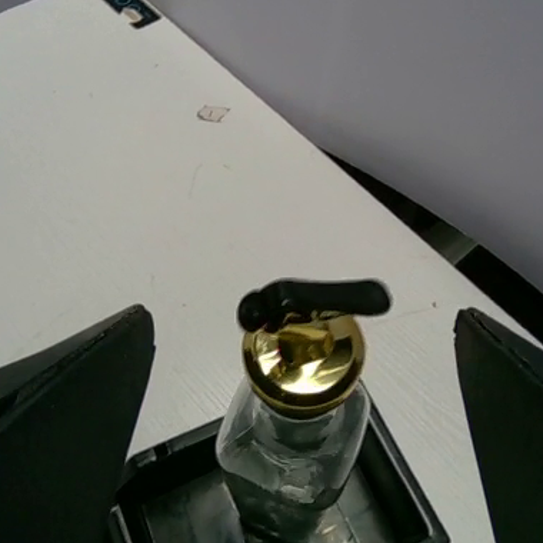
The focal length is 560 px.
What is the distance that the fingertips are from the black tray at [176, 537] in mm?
About 279 mm
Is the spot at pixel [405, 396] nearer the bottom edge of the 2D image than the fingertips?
Yes
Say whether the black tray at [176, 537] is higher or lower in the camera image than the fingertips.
Lower
